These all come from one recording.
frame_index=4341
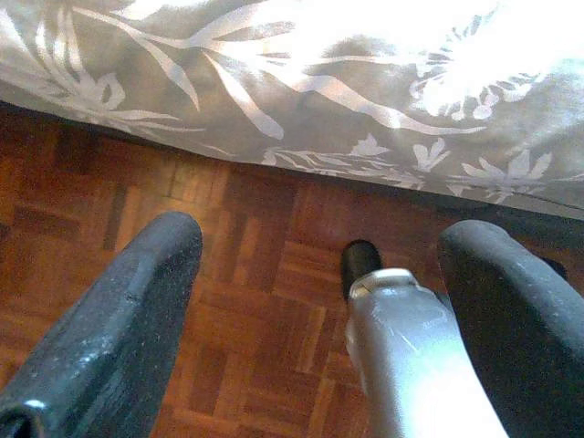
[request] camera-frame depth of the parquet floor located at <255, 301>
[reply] 69.3 cm
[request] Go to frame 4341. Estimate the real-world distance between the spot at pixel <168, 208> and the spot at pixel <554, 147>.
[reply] 60.8 cm
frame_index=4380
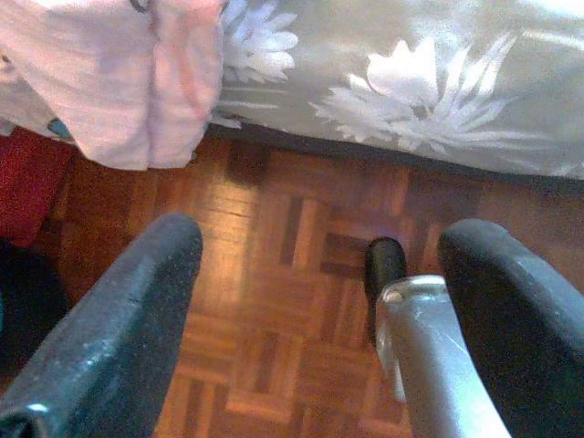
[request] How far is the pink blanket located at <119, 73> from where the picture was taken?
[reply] 24.6 cm
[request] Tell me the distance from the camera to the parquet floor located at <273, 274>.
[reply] 67.1 cm
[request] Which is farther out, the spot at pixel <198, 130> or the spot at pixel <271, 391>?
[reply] The spot at pixel <271, 391>
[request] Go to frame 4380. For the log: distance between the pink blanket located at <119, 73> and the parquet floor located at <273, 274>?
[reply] 47.6 cm
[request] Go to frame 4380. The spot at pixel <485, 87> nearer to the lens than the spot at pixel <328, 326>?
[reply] Yes
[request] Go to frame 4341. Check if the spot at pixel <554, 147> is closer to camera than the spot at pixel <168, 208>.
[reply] Yes
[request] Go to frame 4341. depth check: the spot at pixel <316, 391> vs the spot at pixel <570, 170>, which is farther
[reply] The spot at pixel <316, 391>
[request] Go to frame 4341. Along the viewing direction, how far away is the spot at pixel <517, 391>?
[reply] 7.0 cm
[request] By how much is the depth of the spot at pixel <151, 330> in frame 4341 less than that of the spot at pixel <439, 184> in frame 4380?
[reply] 57.4 cm
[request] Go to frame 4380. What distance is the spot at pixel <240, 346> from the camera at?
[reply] 68.6 cm
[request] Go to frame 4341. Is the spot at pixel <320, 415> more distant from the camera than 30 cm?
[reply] Yes
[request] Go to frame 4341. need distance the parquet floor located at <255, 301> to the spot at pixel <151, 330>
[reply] 64.2 cm
